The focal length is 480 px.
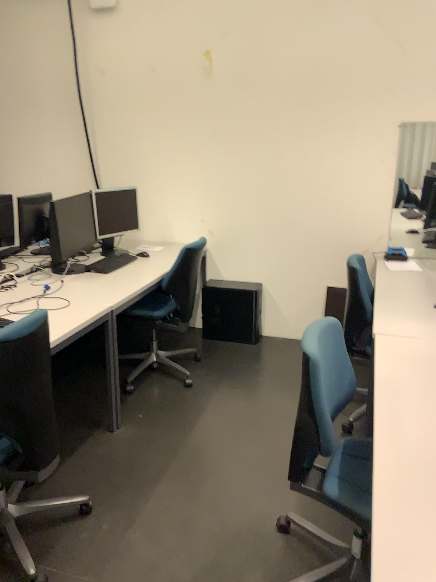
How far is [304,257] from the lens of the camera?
148 inches

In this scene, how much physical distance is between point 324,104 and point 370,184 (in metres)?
0.65

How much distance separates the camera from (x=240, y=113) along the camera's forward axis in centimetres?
362

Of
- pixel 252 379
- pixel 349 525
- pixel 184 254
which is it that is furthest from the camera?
pixel 252 379

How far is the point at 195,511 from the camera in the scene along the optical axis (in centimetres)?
207

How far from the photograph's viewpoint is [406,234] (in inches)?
137

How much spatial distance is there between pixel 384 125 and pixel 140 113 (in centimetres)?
185

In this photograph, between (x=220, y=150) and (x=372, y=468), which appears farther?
(x=220, y=150)

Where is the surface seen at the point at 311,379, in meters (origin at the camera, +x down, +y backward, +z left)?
(0.32, -1.60, -0.31)

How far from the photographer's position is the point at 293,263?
12.5ft

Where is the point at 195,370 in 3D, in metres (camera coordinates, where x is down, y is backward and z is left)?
(0.60, -3.39, 0.15)

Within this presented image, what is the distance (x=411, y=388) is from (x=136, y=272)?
1.89 m

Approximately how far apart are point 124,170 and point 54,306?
6.30 feet

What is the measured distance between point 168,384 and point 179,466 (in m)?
0.88

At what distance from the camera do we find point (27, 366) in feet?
5.46

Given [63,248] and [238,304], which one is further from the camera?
[238,304]

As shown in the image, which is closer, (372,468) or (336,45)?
(372,468)

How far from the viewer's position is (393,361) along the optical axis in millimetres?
1805

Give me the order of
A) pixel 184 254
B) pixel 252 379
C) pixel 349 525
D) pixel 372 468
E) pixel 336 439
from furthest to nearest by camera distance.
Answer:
1. pixel 252 379
2. pixel 184 254
3. pixel 349 525
4. pixel 336 439
5. pixel 372 468

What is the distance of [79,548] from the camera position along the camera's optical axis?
188cm

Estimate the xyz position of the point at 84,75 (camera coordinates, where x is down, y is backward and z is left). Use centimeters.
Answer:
(-168, -388, 107)

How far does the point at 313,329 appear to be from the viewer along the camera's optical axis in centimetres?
165

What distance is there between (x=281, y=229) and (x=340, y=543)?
2.41 m
